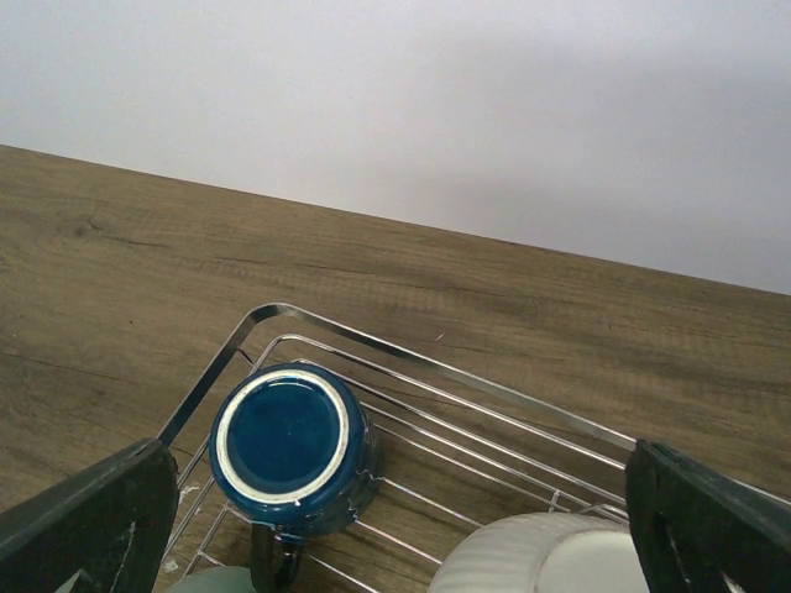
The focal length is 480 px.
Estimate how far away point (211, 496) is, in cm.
34.5
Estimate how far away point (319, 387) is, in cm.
26.2
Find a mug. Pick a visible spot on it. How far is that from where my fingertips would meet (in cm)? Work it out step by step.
Where the fingertips would meet: pixel (401, 470), depth ≈ 9.5 cm
Mug: pixel (294, 445), depth ≈ 24.9 cm
Ahead = object depth − fingertip depth = 24.9 − 9.5 = 15.4 cm
Right of the fingertips ≈ -5.2 cm
Down from the fingertips ≈ 4.3 cm
Distance = √(ahead² + right² + down²) = √(15.4² + (-5.2)² + 4.3²) = 16.8 cm
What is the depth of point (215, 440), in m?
0.253
